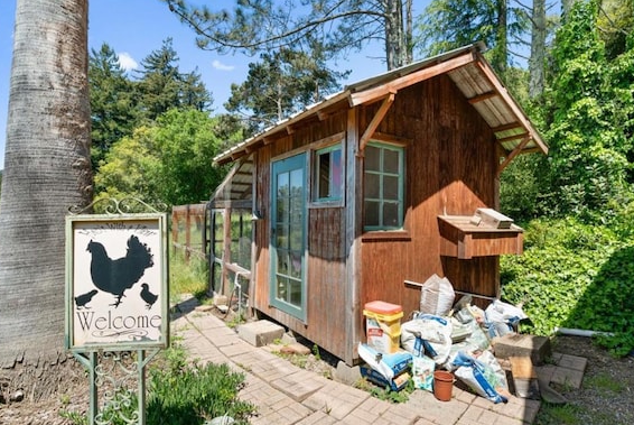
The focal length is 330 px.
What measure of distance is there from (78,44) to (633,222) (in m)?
8.96

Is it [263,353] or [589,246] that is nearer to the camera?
[263,353]

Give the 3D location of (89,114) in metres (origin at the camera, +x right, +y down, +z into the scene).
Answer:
(-2.37, -1.01, 3.47)

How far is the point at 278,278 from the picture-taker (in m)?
5.01

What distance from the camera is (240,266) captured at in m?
6.28

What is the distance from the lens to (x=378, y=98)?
3.14m

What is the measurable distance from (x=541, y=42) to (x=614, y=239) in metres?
8.00

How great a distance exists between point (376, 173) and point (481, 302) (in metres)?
2.74

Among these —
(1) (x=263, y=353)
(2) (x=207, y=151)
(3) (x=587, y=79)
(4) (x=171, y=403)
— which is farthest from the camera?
(2) (x=207, y=151)

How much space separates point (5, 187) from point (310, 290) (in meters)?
3.23

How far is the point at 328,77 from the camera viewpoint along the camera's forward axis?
16.3 meters

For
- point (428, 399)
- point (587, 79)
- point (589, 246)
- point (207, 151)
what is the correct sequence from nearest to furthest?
point (428, 399) < point (589, 246) < point (587, 79) < point (207, 151)

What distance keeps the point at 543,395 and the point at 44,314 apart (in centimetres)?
472

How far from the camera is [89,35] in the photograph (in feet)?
11.6

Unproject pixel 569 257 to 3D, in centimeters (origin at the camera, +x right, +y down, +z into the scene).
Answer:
(429, 76, 542)

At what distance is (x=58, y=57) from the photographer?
3.20m

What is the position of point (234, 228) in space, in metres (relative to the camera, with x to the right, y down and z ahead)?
(-1.63, 0.32, 6.53)

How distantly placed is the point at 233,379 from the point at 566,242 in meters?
6.37

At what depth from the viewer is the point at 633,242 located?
524cm

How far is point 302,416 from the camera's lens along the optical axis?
9.18ft

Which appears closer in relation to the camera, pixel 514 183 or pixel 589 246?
pixel 589 246

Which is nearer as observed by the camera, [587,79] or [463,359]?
[463,359]

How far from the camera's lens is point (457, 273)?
14.9 feet
